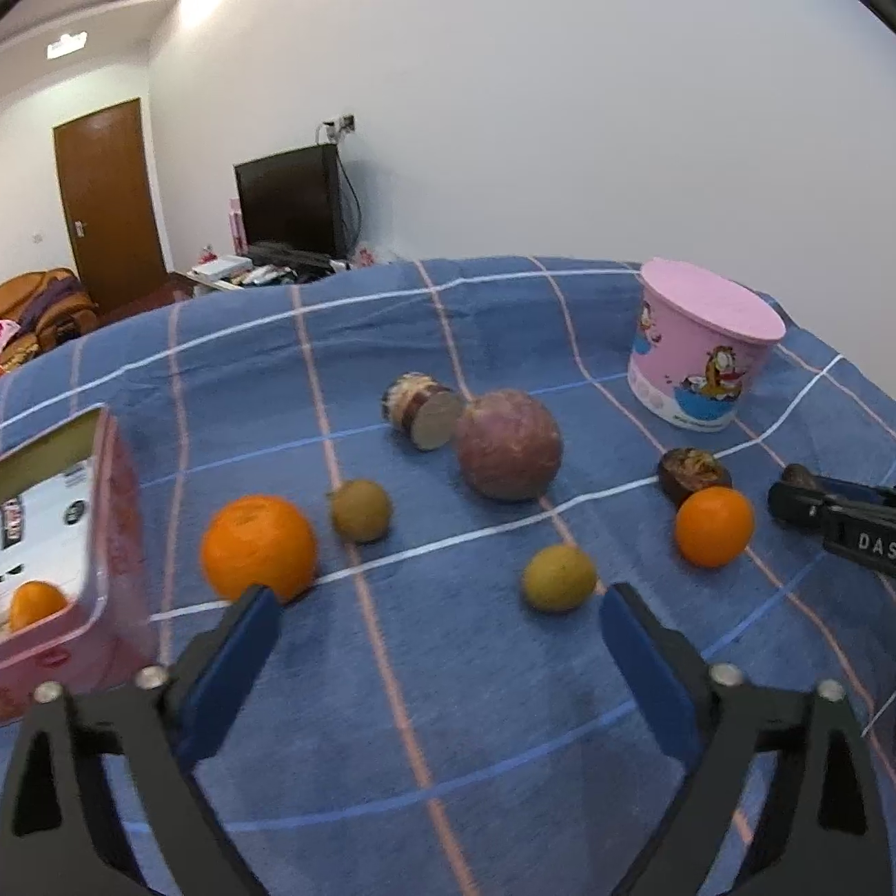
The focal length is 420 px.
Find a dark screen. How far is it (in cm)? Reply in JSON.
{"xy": [289, 200], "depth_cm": 130.4}
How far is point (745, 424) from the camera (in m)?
0.243
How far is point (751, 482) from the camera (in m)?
0.204
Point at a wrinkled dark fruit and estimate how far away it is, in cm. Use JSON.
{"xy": [694, 474], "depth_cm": 18.1}
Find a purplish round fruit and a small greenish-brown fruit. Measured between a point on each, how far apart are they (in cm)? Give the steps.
Purplish round fruit: pixel (510, 445), depth ≈ 16.7 cm
Small greenish-brown fruit: pixel (560, 577), depth ≈ 14.3 cm
Gap in the image plane ≈ 5.0 cm
Depth gap = 16.7 − 14.3 = 2.4 cm
Distance = √(gap in the image plane² + depth gap²) = √(5.0² + 2.4²) = 5.5 cm
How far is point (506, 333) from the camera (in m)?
0.270
